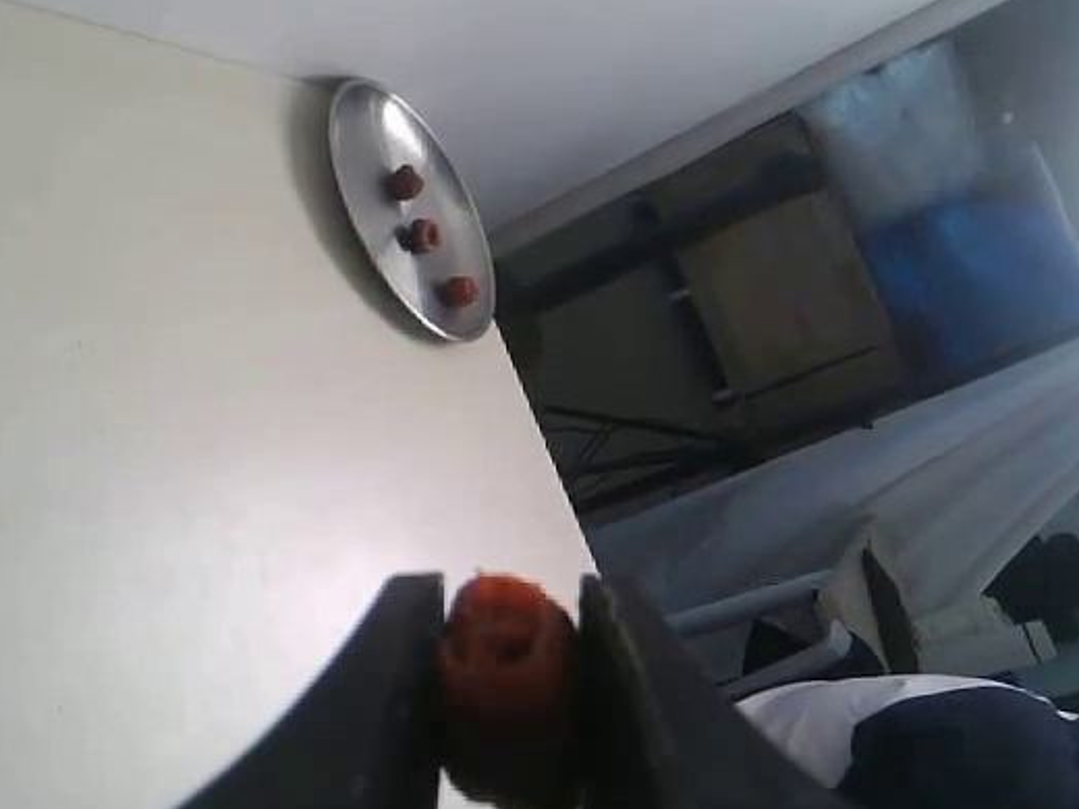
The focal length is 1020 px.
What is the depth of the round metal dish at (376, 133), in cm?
73.8
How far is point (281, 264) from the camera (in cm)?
60.4
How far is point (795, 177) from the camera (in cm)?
245.5
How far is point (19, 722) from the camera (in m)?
0.36
